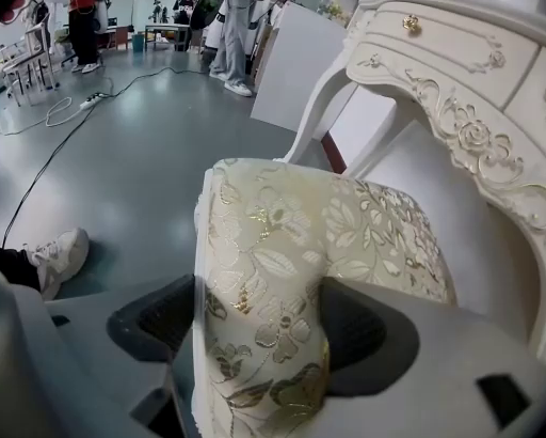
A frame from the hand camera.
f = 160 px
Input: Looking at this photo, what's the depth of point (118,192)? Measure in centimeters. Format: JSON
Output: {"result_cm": 44}
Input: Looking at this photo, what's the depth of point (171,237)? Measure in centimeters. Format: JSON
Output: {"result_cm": 46}
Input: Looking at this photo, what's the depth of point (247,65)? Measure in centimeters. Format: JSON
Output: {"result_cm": 158}
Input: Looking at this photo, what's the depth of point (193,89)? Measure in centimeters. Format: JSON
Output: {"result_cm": 98}
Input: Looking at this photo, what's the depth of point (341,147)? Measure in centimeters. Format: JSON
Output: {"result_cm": 97}
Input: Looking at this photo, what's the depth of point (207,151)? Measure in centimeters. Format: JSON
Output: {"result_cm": 70}
